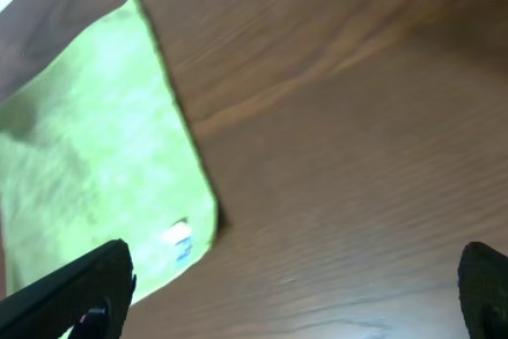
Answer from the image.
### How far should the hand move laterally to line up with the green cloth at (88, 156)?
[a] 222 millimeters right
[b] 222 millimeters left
[b]

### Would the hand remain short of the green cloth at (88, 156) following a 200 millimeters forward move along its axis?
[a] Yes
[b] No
[a]

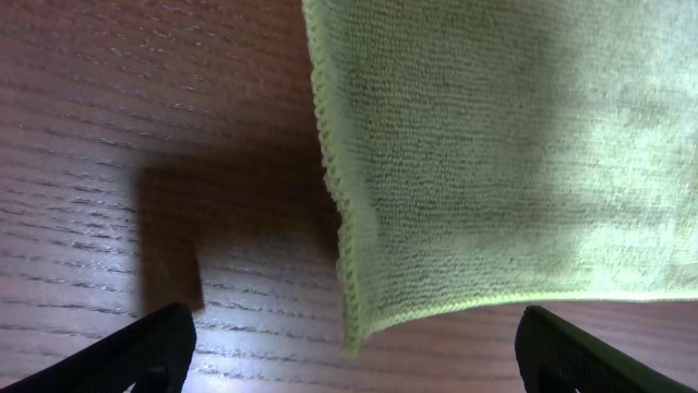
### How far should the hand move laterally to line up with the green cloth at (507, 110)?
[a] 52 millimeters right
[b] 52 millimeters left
[a]

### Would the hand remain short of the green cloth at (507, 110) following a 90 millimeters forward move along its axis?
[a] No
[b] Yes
[a]

